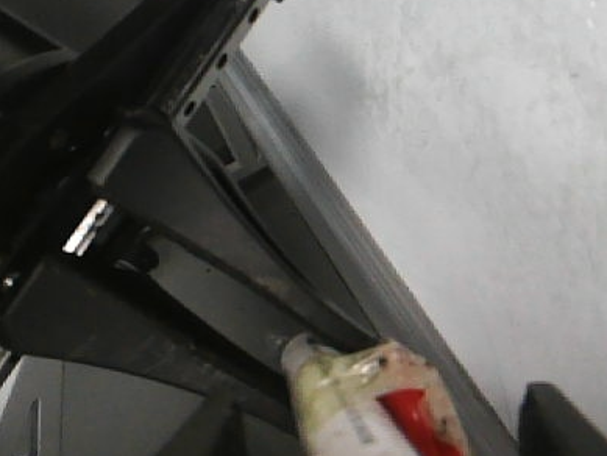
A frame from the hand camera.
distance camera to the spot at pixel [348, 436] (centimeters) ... 11
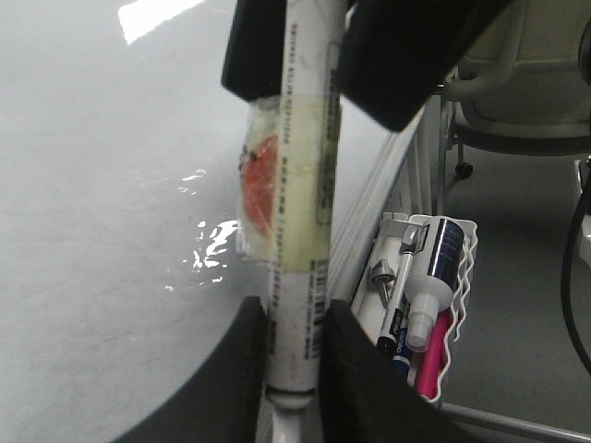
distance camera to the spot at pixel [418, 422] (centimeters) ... 7
